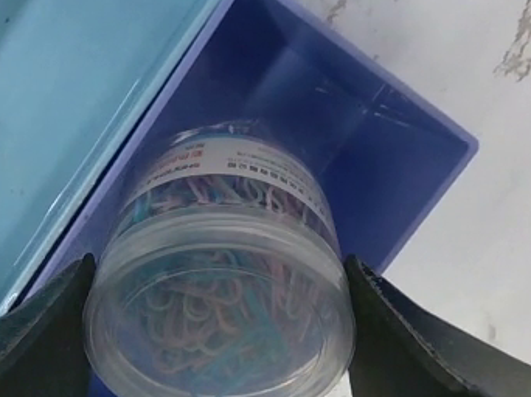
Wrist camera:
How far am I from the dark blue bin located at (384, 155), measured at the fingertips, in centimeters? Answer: Approx. 7.1 centimeters
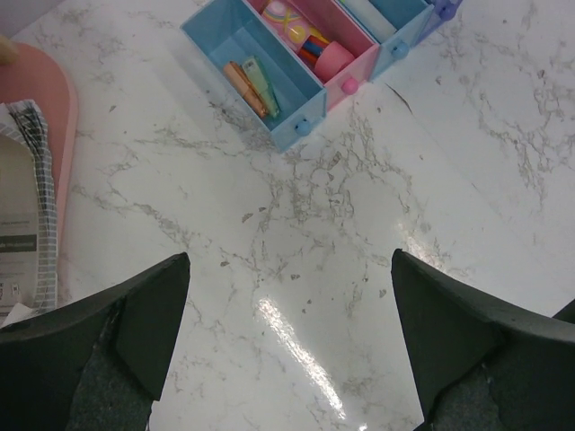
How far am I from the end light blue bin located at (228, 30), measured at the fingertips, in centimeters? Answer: Approx. 39.3 centimeters
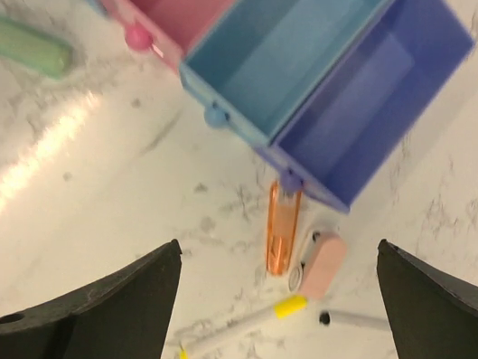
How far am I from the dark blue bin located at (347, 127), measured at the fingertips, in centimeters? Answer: Approx. 20.2 centimeters
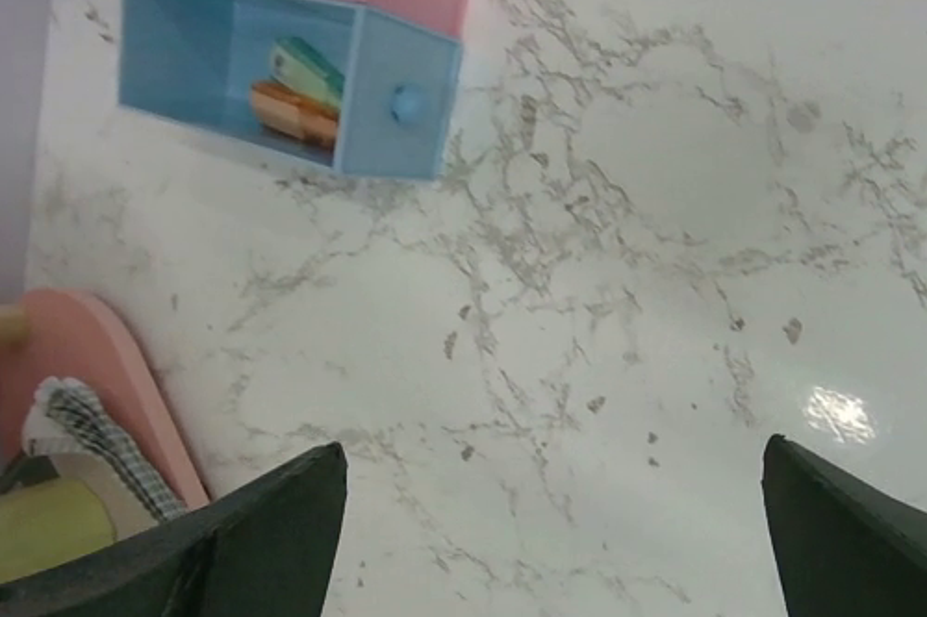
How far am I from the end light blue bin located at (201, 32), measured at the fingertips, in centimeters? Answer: Approx. 40.3 centimeters
